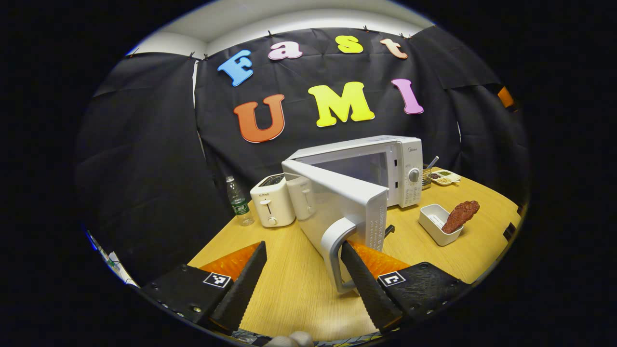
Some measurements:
(1) The spot at pixel x=398, y=185 and the spot at pixel x=329, y=199: which is further from the camera?
(1) the spot at pixel x=398, y=185
(2) the spot at pixel x=329, y=199
Solution: (1) the spot at pixel x=398, y=185
(2) The spot at pixel x=238, y=282 and the spot at pixel x=253, y=219: which is further from the camera?
(1) the spot at pixel x=238, y=282
(2) the spot at pixel x=253, y=219
Solution: (2) the spot at pixel x=253, y=219
(3) The spot at pixel x=317, y=162 and the spot at pixel x=422, y=253: which is further from the camera?
(1) the spot at pixel x=422, y=253
(2) the spot at pixel x=317, y=162
Solution: (2) the spot at pixel x=317, y=162
(4) Give me the range from the camera to the spot at pixel x=385, y=90.
(1) 749 mm
(2) 349 mm
Solution: (1) 749 mm
(5) Distance between the spot at pixel x=329, y=199 and the spot at pixel x=398, y=185 please
(1) 118 mm
(2) 206 mm
(3) 628 mm
(4) 360 mm
Solution: (4) 360 mm
